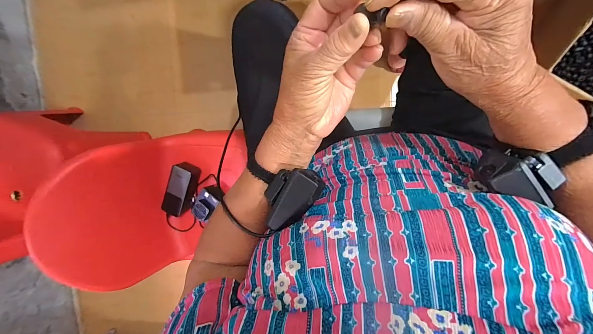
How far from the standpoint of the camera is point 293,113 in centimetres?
22.9

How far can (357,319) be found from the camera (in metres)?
0.171

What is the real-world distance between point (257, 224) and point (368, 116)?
31.7 cm

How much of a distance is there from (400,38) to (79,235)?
2.223ft

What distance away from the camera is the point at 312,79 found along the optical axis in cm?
21.0

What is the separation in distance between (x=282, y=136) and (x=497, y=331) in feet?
0.669

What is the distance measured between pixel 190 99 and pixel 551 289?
3.553ft

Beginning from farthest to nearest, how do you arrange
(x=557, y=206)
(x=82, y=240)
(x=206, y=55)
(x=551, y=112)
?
1. (x=206, y=55)
2. (x=82, y=240)
3. (x=557, y=206)
4. (x=551, y=112)

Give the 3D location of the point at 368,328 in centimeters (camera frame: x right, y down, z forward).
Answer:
(4.6, 10.4, 16.5)

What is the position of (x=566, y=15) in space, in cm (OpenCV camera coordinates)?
(64.6, -36.2, 61.3)

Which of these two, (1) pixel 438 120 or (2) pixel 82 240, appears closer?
(1) pixel 438 120

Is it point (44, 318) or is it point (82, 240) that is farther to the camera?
point (44, 318)

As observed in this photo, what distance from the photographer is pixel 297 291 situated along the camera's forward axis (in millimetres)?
197

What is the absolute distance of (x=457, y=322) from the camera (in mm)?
155

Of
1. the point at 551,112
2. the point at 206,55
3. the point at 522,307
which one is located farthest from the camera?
the point at 206,55

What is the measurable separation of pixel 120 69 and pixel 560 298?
1.192 meters

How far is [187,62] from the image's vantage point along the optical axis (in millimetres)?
963

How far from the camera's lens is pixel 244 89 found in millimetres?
451

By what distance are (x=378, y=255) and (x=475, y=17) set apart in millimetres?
172

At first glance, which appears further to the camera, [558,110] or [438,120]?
[438,120]

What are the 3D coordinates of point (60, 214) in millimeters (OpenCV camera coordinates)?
(-444, 90, 481)

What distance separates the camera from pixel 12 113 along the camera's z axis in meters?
0.800

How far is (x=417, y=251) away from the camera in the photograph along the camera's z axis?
18.5 cm
